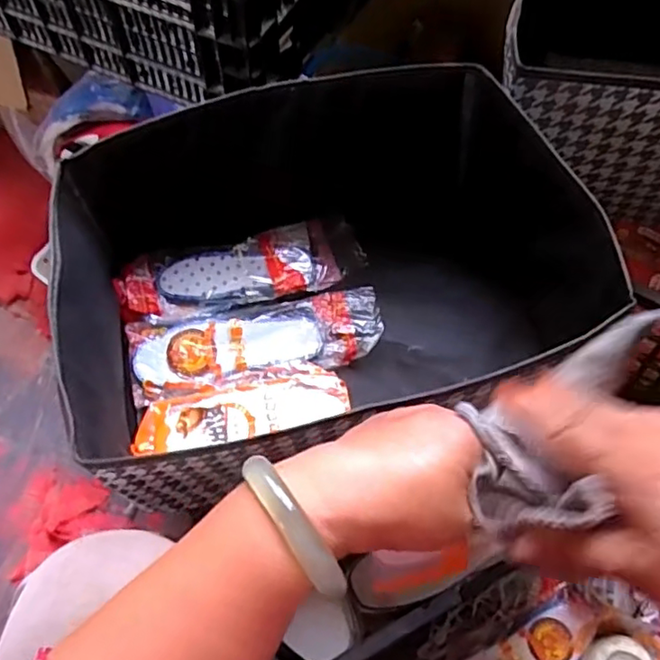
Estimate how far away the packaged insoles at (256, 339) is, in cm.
62.5
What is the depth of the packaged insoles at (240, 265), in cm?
66.6
